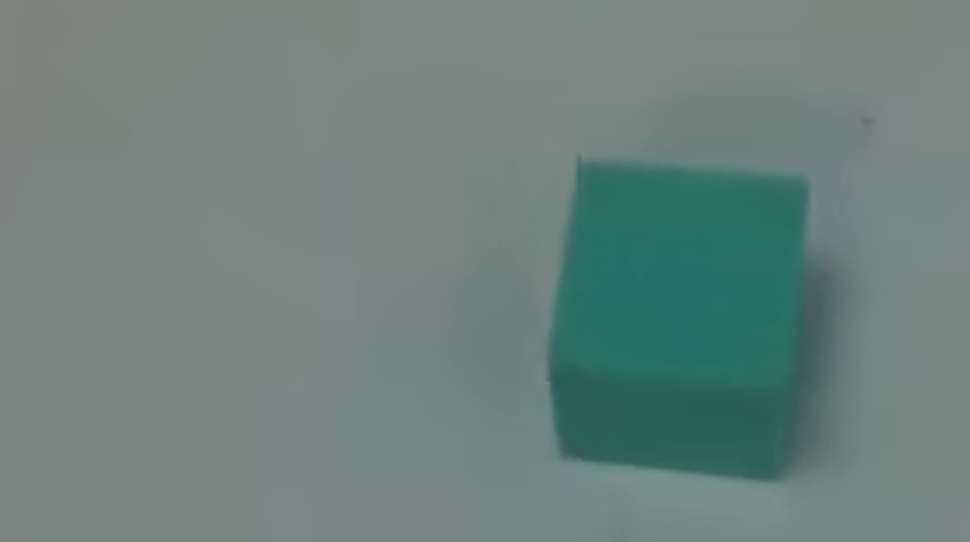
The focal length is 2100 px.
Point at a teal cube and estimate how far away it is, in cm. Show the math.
Position in the image: (688, 260)
Opposite edges: (665, 467), (689, 170)
Apparent size = sqrt((689 - 665)^2 + (467 - 170)^2) = 298 px
Actual size: about 5.2 cm
Distance from the camera = focal length * actual size / apparent size = 2100 * 5.2 / 298 = 36.6 cm
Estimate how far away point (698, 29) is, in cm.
41.8
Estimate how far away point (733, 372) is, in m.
0.341
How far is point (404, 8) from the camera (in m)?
0.425
